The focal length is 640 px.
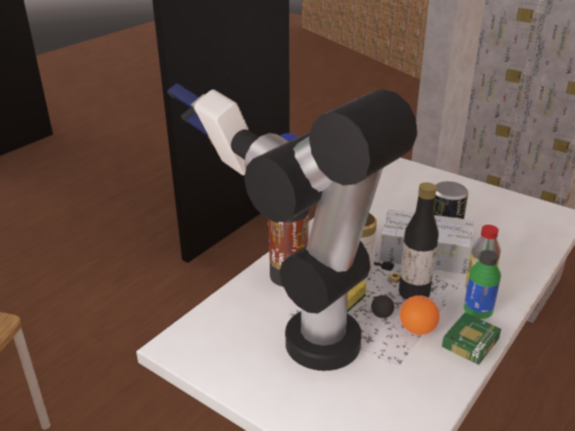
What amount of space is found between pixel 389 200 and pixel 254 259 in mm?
1468

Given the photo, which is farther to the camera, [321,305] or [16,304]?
[16,304]

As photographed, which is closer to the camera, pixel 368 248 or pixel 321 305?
pixel 321 305

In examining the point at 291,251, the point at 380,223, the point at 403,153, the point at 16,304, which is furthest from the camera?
the point at 16,304

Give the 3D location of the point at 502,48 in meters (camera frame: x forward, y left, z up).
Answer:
(2.129, -0.721, 0.558)

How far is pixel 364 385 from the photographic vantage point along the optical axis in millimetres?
1016

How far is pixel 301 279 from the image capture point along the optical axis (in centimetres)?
97.3

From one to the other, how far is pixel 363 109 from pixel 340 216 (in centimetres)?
16.4

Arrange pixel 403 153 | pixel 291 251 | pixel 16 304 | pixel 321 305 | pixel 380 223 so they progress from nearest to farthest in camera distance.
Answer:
pixel 403 153 < pixel 321 305 < pixel 291 251 < pixel 380 223 < pixel 16 304

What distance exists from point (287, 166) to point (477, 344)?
469 millimetres

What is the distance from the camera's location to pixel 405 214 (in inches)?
52.32

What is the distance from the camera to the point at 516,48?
2101 millimetres

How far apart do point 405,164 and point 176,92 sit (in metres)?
0.79

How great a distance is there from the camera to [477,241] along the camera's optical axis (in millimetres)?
1168

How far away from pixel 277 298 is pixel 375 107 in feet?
1.67

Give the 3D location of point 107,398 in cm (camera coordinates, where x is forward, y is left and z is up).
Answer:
(221.2, 62.7, -63.6)

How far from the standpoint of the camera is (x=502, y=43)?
212.1 cm

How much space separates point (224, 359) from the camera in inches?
41.98

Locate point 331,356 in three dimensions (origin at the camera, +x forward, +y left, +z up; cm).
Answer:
(102.5, -7.2, -22.7)

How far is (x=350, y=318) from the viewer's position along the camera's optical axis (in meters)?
1.10

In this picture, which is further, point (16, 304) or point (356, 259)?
point (16, 304)

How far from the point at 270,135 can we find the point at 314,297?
10.01 inches

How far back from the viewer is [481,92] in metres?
2.24
